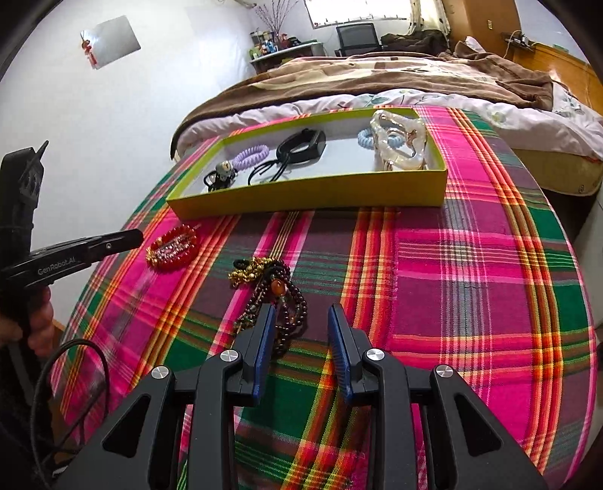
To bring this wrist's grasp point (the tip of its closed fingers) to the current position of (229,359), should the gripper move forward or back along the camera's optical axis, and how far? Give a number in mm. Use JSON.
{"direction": "back", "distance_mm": 54}

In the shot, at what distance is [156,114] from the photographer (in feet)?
3.786

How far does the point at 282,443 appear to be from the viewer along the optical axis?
0.297 feet

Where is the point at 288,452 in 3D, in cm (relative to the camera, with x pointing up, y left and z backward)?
(-10.2, 0.6, -8.6)

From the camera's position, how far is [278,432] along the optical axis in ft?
0.313

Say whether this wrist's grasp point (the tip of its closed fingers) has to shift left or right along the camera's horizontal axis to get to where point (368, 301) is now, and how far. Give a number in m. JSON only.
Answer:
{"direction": "right", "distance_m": 0.039}

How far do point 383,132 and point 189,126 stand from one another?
0.841m

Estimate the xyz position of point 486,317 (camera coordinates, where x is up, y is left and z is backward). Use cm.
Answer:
(-3.7, -10.8, -9.8)

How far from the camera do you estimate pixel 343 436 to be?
8.6cm

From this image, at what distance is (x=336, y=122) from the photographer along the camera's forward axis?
26.0 cm

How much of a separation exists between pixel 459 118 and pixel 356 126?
0.585 feet

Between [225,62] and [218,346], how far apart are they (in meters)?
2.490

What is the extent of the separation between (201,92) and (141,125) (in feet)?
2.164

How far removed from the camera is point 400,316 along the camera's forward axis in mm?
118

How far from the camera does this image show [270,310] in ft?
0.372

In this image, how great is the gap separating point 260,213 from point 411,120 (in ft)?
0.562

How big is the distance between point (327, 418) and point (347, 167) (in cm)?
21.1

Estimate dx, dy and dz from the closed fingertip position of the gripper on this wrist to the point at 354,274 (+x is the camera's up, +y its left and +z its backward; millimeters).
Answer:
(23, -34, -16)

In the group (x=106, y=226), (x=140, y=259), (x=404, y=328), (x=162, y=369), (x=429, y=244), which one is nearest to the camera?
(x=162, y=369)

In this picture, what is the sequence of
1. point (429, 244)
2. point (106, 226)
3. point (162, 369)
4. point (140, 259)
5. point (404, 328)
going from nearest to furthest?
point (162, 369)
point (404, 328)
point (429, 244)
point (140, 259)
point (106, 226)

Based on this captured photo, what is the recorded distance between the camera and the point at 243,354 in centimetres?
8.1

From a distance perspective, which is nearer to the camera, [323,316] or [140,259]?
[323,316]

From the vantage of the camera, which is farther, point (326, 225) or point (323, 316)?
point (326, 225)

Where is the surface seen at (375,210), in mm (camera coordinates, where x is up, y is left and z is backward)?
(34, -60, -174)

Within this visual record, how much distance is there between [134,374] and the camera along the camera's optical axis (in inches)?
5.40

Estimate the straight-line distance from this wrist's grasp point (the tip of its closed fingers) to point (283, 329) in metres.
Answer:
0.013
